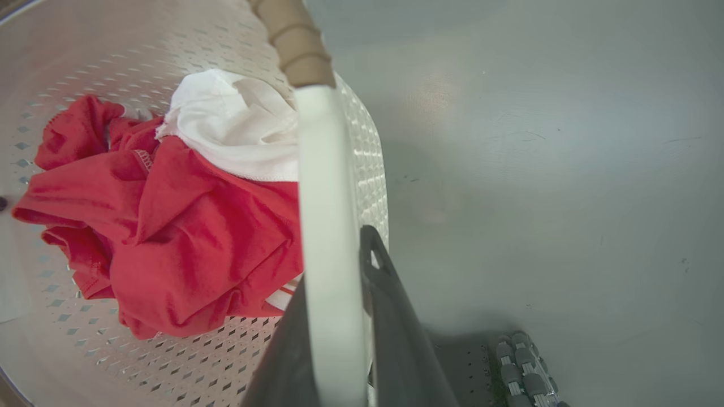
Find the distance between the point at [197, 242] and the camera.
Approx. 0.18 m
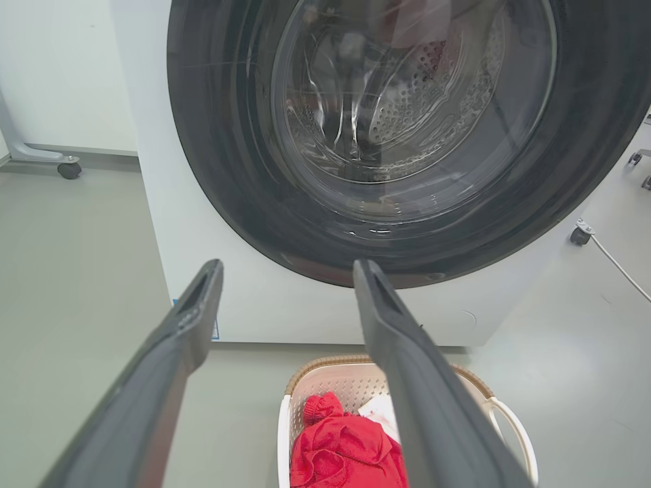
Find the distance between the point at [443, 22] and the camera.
Approx. 0.36 m
